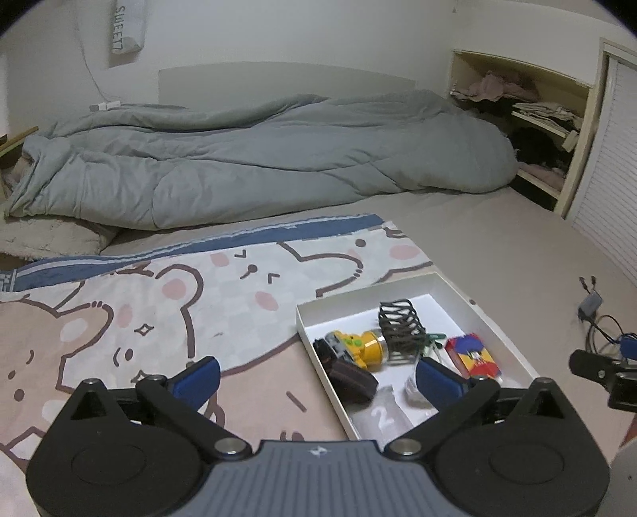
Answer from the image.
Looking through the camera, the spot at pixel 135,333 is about 0.416 meters away.
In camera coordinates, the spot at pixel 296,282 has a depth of 0.532 meters.
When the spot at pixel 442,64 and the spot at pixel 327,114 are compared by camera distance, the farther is the spot at pixel 442,64.
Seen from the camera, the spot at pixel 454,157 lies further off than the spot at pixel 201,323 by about 0.469 meters.
